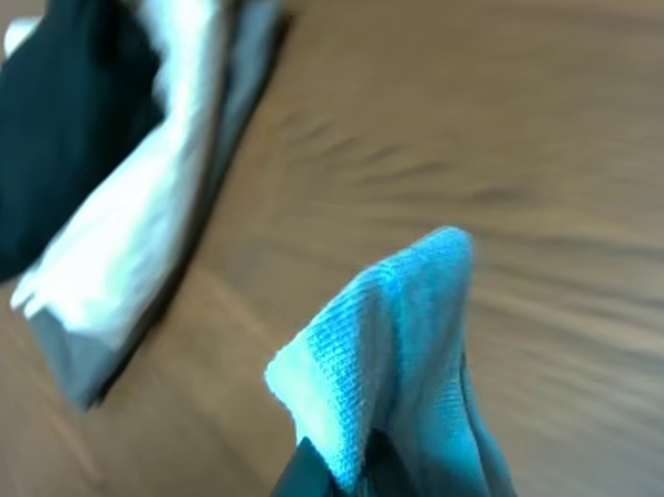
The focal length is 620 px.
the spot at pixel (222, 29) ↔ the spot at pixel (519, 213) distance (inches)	9.6
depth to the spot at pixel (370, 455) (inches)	3.2
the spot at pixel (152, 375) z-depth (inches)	16.7
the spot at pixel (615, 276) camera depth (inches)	9.4
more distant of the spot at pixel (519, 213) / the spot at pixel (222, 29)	spot at pixel (222, 29)
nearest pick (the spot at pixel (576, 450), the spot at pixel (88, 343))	spot at pixel (576, 450)
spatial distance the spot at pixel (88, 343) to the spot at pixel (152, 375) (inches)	2.3
